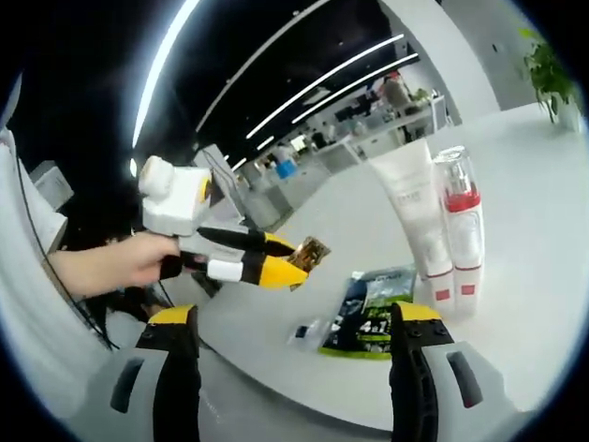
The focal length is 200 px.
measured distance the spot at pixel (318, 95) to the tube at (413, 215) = 5.0 meters
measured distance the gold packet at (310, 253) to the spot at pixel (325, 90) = 5.0 meters
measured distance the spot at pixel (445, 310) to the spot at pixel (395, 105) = 4.4 meters
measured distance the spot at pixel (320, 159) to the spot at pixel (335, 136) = 2.7 meters
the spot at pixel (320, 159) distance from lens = 2.3 meters
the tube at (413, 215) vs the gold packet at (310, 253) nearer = the tube
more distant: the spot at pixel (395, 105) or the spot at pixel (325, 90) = the spot at pixel (325, 90)
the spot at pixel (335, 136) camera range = 4.5 meters
